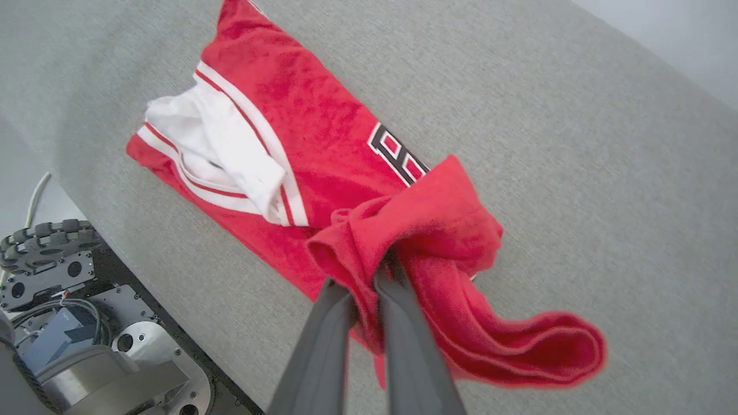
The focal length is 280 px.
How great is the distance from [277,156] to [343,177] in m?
0.052

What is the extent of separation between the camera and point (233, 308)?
0.222 meters

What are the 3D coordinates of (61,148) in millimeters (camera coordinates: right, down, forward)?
(-292, -55, 258)

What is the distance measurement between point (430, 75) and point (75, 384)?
481 mm

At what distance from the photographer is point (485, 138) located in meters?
0.231

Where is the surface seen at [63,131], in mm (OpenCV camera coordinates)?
(-292, -72, 258)

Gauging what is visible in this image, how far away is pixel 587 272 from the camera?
0.676 ft

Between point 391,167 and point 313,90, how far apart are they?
89mm

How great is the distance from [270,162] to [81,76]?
0.245 m

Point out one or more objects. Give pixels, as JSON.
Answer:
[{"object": "garment", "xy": [403, 230]}]

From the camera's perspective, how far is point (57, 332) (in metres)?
0.378

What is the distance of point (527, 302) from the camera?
0.665ft

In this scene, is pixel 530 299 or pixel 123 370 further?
pixel 123 370

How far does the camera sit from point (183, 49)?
0.846 feet

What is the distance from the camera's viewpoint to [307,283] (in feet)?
0.690

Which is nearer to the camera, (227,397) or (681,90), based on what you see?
(681,90)

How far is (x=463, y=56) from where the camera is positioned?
253 millimetres

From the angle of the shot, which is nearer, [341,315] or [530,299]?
[341,315]
